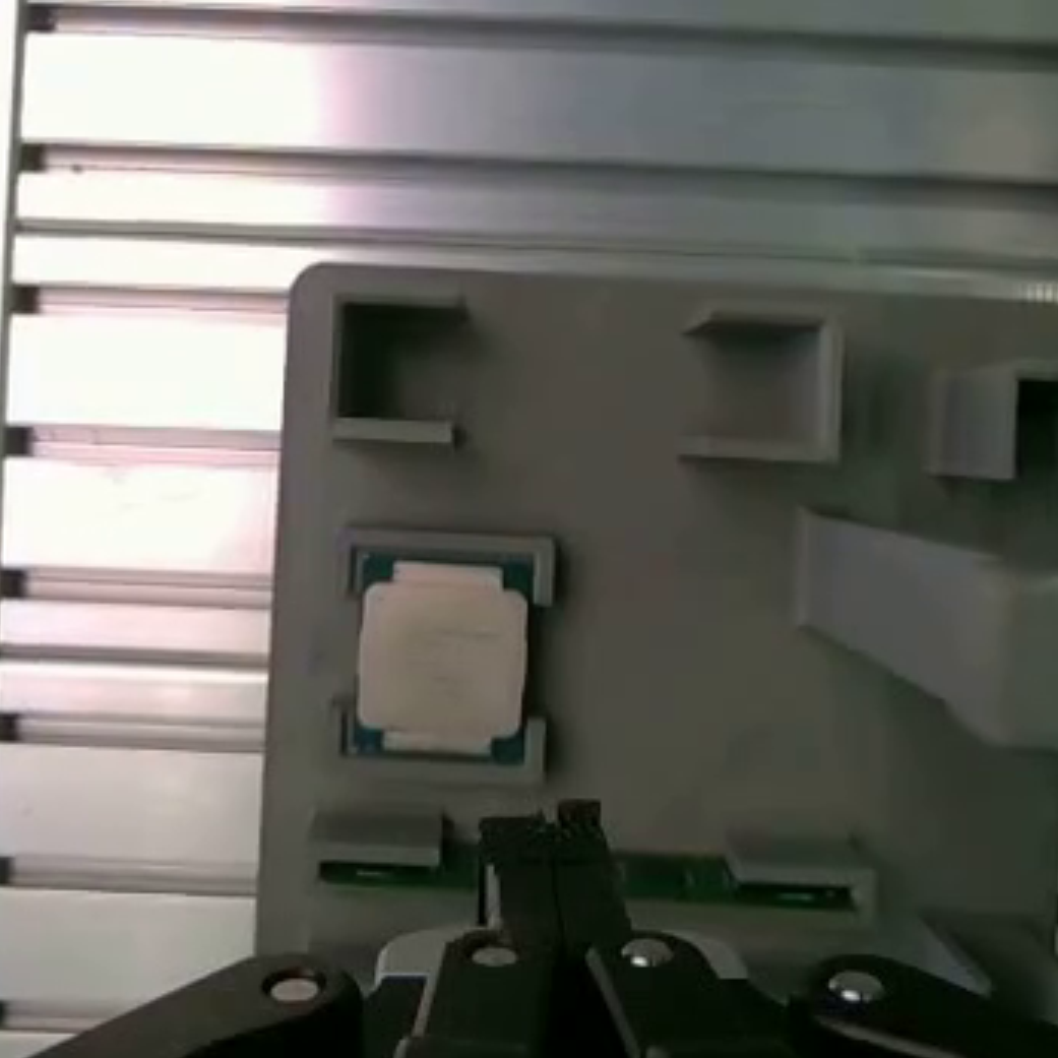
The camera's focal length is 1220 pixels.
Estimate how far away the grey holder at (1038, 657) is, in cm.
20.0
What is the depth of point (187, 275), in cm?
34.0
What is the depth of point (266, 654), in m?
0.334
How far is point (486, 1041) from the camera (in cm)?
9.4
